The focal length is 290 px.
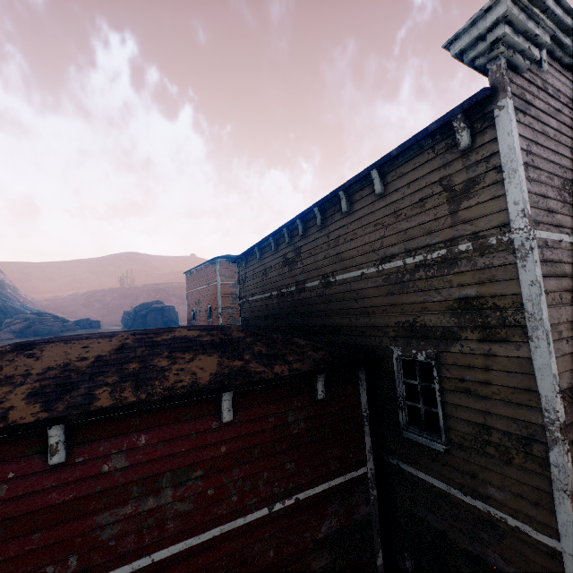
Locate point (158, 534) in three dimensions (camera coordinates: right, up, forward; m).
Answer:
(-1.77, -3.42, 3.94)

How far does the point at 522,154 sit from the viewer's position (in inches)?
162

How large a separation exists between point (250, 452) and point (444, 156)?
590 cm

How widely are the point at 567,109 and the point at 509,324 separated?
4381 millimetres

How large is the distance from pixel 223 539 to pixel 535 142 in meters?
7.66

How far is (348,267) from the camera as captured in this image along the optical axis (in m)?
7.04

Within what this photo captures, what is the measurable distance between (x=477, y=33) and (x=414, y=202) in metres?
2.41

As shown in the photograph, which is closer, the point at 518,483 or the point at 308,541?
the point at 518,483

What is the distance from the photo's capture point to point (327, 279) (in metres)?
7.82

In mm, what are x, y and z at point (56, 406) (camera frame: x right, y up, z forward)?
(-2854, -1497, 3561)

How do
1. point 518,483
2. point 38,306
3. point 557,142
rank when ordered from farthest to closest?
point 38,306 → point 557,142 → point 518,483

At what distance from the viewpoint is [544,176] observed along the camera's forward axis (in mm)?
4371

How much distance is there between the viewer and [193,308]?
1133 inches

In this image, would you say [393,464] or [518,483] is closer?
[518,483]

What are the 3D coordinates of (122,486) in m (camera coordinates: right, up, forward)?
(-2.20, -2.68, 3.83)

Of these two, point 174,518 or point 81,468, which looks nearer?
point 81,468

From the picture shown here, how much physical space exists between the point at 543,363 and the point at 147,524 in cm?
568

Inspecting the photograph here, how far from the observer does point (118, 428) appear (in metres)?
3.88

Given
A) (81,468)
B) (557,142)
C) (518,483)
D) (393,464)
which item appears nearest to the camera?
(81,468)

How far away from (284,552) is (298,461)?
1369mm

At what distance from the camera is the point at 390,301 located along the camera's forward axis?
5910 millimetres

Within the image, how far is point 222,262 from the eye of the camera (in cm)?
2486

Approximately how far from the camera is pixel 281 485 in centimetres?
484
